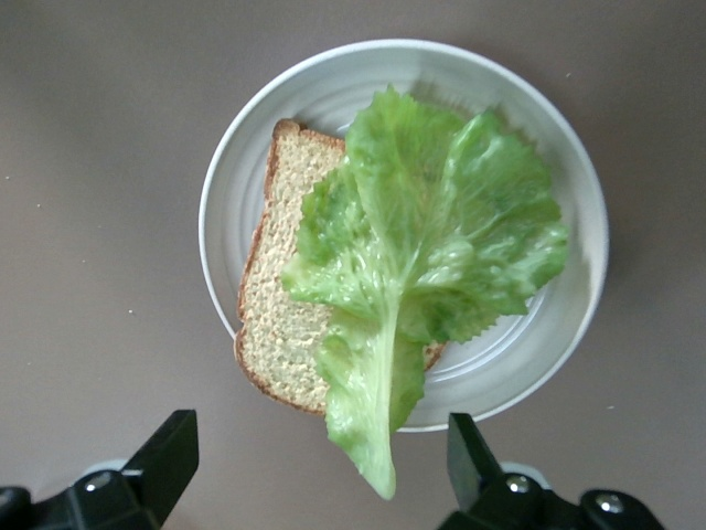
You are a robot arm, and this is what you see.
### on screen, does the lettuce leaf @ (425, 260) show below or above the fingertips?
above

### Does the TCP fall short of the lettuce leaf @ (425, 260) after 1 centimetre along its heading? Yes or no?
yes

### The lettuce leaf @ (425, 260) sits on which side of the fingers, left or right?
right

